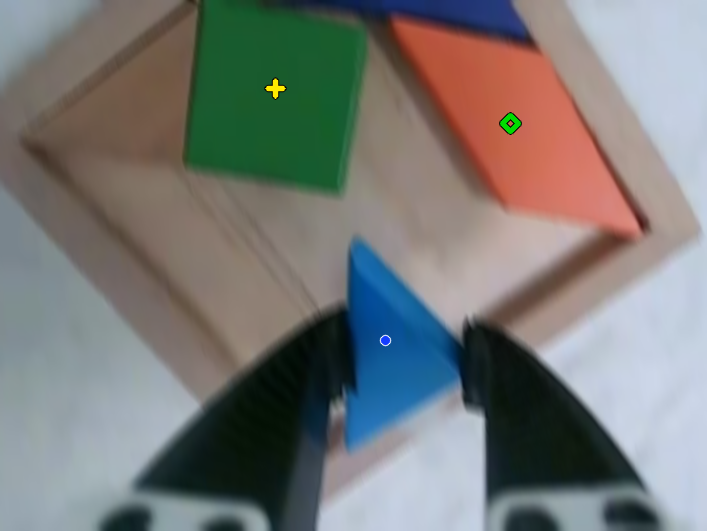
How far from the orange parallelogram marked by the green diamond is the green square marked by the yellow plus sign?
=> I'd say 5.0 centimetres.
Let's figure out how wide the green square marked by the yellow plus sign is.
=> Roughly 3.3 centimetres.
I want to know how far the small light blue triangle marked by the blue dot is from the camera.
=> Estimated at 12.2 centimetres.
